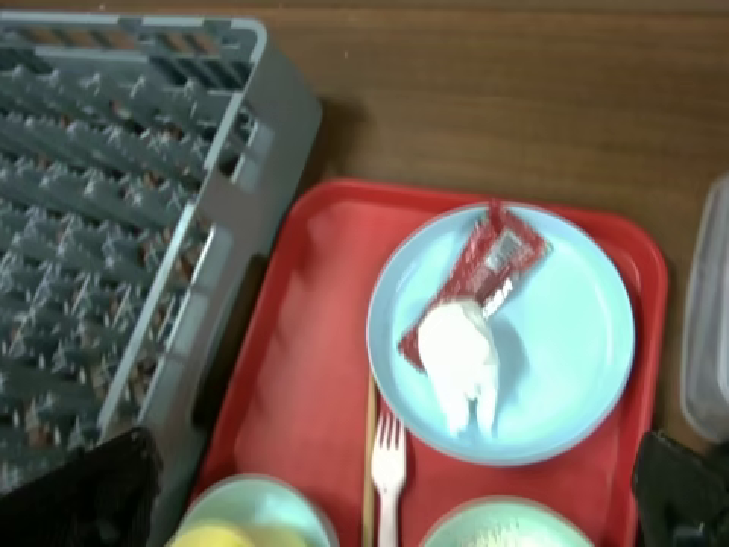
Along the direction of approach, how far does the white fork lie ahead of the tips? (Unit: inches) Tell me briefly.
Something like 7.4 inches.
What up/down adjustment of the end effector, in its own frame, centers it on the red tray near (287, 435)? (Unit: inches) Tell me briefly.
Shift 7.9 inches down.
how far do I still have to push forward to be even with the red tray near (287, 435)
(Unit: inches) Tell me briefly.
Looks like 8.7 inches.
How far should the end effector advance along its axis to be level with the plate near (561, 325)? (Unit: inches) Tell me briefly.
Close to 9.2 inches.
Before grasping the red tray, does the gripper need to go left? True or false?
True.
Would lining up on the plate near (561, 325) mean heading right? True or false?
True.
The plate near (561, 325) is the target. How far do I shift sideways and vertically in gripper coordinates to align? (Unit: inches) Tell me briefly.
It's 4.6 inches right and 4.3 inches down.
